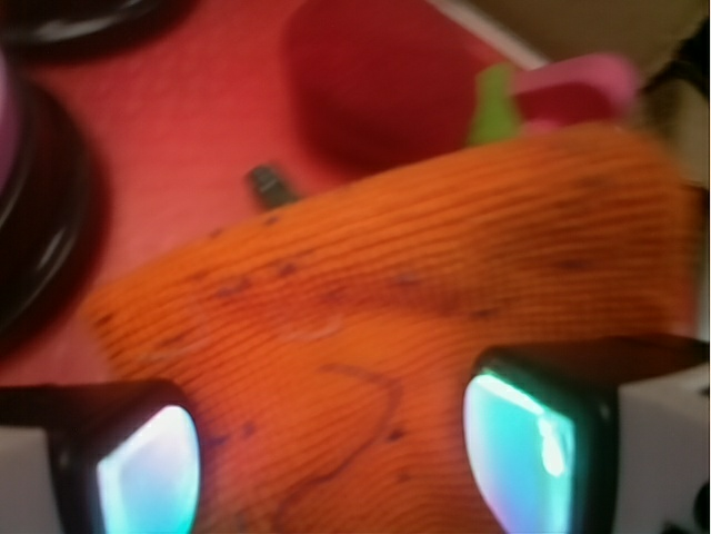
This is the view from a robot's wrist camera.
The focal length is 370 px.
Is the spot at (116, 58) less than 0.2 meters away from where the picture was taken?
Yes.
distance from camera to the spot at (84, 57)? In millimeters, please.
Its depth is about 109 millimeters.
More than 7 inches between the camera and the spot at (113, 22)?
No.
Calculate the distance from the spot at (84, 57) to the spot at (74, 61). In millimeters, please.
Close to 3 millimeters.
